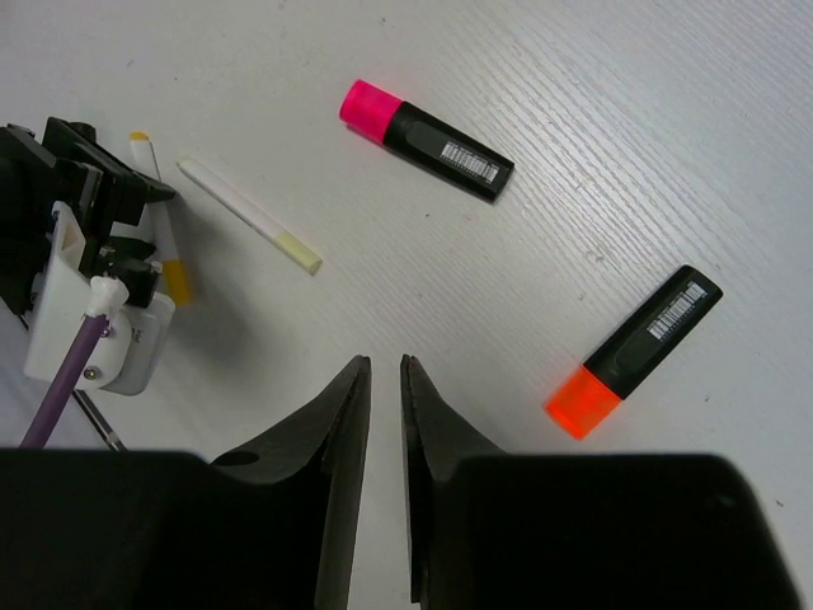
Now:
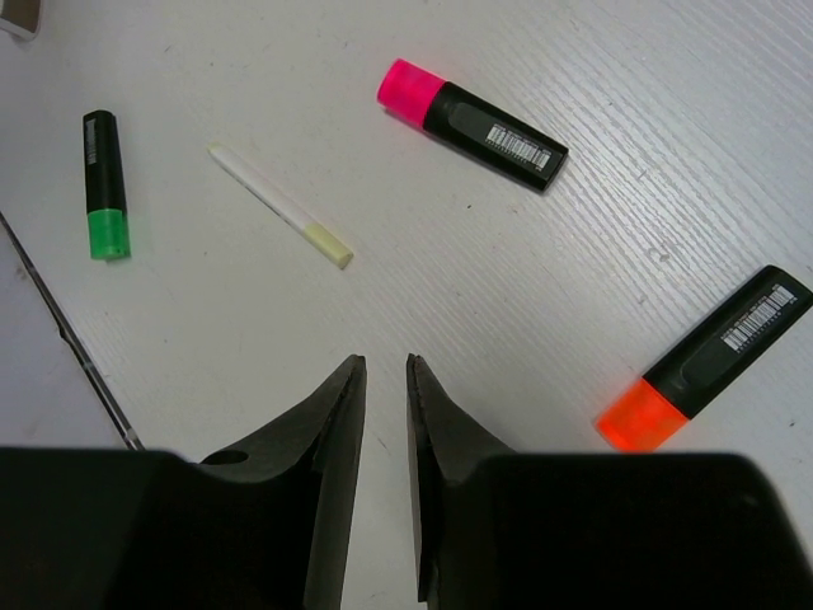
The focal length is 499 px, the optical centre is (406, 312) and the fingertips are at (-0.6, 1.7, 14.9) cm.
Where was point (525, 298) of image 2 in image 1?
[480, 297]
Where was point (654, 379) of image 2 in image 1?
[593, 366]
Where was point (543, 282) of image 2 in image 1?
[495, 283]
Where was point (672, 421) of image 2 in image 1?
[608, 402]
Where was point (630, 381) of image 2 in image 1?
[573, 369]
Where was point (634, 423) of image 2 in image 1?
[577, 406]
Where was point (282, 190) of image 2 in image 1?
[252, 201]
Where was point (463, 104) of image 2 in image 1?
[419, 123]
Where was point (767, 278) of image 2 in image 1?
[684, 276]
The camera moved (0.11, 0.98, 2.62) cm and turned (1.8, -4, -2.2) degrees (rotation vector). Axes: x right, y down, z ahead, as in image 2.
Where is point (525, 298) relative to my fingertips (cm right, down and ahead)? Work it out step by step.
Same point in image 1: (480, 297)
Lens distortion: small
Without the rotation = (480, 297) rotated by (-1.8, 4, 2.2) degrees = (516, 316)
Disparity in y = 316 - 298 = 18 px
Pixels from centre = 316 - 312 = 4 px
Depth = (focal length * move down - pixels from centre * move ahead) / disparity = (499 * 0.98 - 4 * 2.62) / 18 = (489.02 - 10.48) / 18 = 478.54 / 18 = 26.6 cm
Right of the camera = (x - centre x) * depth / focal length = (525 - 406) * 26.6 / 499 = 6.3 cm
Down from the camera = (y - centre y) * depth / focal length = (298 - 312) * 26.6 / 499 = -0.7 cm
Offset = (right, down, depth) - fingertips = (6.3, -0.7, 26.6) - (-0.6, 1.7, 14.9) = (6.9, -2.4, 11.7) cm
Between the fingers? no
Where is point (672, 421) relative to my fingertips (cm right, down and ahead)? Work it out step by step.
Same point in image 1: (608, 402)
Lens distortion: small
Without the rotation = (608, 402) rotated by (-1.8, 4, 2.2) degrees = (647, 430)
Disparity in x = 647 - 672 = -25 px
Pixels from centre = 647 - 406 = 241 px
Depth = (focal length * move right - pixels from centre * move ahead) / disparity = (499 * 0.11 - 241 * 2.62) / (-25) = (54.89 - 631.42) / (-25) = -576.53 / (-25) = 23.1 cm
Right of the camera ~ 12.5 cm
Down from the camera ~ 5.1 cm
Offset = (right, down, depth) - fingertips = (12.5, 5.1, 23.1) - (-0.6, 1.7, 14.9) = (13.1, 3.4, 8.2) cm
Between the fingers? no
